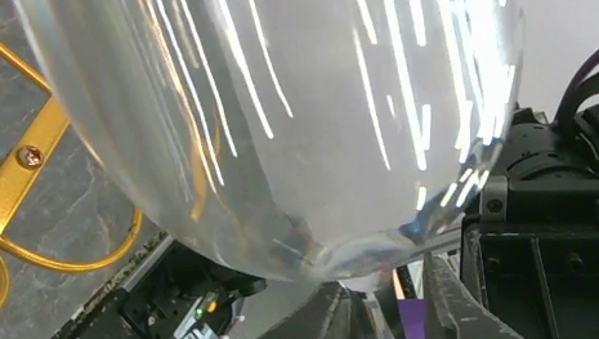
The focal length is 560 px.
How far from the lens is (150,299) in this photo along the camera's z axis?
67.5cm

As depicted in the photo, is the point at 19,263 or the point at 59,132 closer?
the point at 59,132

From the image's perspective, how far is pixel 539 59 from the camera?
754 millimetres

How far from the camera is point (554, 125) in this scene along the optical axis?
302 millimetres

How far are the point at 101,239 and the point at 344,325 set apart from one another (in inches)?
24.38

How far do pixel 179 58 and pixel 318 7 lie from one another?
0.076 feet

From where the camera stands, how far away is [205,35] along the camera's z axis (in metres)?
0.091

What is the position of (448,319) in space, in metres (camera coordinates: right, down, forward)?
(0.025, 0.025, 0.091)

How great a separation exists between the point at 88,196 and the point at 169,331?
0.179 m

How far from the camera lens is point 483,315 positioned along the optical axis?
0.093 m

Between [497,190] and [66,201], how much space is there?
0.551 m

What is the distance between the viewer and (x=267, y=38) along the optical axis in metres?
0.091

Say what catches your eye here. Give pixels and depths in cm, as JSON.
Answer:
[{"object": "rack", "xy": [3, 187], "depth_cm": 22.3}]

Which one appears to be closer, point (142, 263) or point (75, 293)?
point (75, 293)

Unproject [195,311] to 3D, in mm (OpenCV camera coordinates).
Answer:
(-128, 179, 731)

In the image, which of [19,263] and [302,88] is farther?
[19,263]

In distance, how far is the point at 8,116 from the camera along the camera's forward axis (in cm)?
63.2

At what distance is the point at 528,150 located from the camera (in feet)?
0.878
